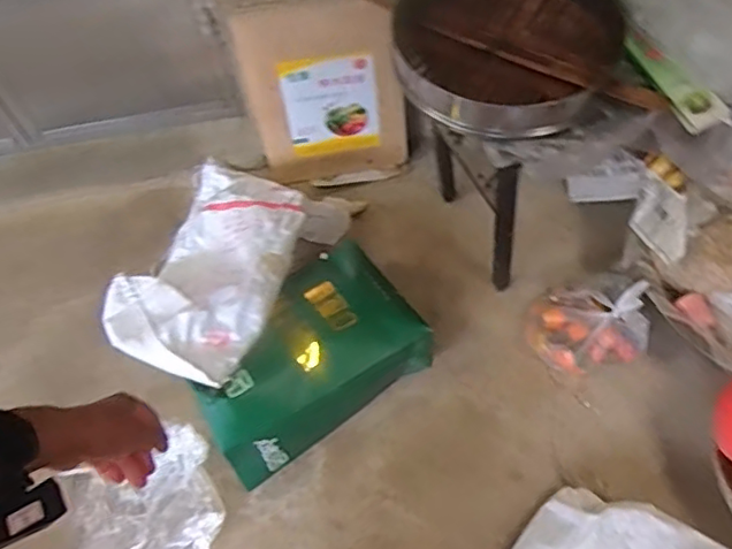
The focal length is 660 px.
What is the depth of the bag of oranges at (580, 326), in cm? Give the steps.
Edges: (526, 326), (649, 326)
Real size: about 24.7 cm
Size in the image = 649 - 526 = 123 px
Depth = focal length * real size / size in the image = 660 * 24.7 / 123 = 132.5 cm
